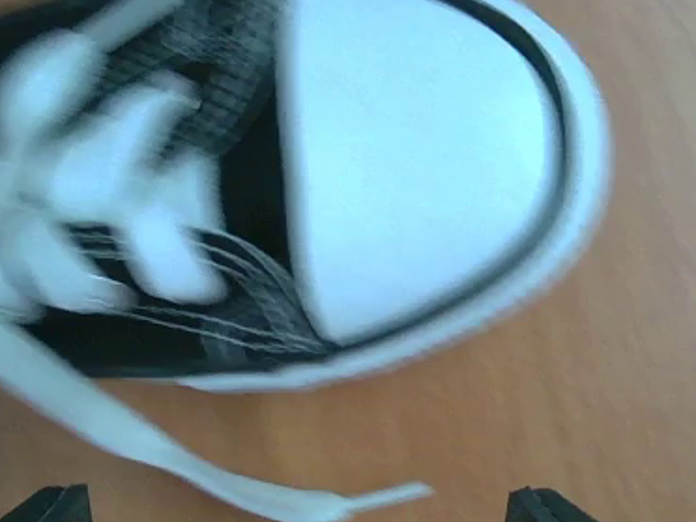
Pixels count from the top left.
Q: Need depth of pixel x=373, y=391 from the camera. Roughly is fine. Answer in a sentence.
A: Relative to the camera, pixel x=373, y=391 sits at a depth of 17 centimeters.
Q: What's the depth of pixel x=377, y=515 in this frame? Roughly is fine. Answer in a sentence.
A: The estimated depth of pixel x=377, y=515 from the camera is 17 centimeters.
Q: From where this photo was taken, how far away is pixel x=163, y=399? Roughly is fine. Answer in a sentence.
A: The distance between the camera and pixel x=163, y=399 comes out to 17 centimeters.
Q: What's the camera depth reading for pixel x=240, y=124? Roughly is fine. Answer in a sentence.
A: The camera sees pixel x=240, y=124 at a depth of 13 centimeters.
Q: Quick one: depth of pixel x=502, y=287? Roughly is fine. Answer in a sentence.
A: The depth at pixel x=502, y=287 is 13 centimeters.
Q: Depth reading at pixel x=289, y=345? Roughly is fine. Answer in a sentence.
A: Pixel x=289, y=345 lies at roughly 13 centimeters from the camera.
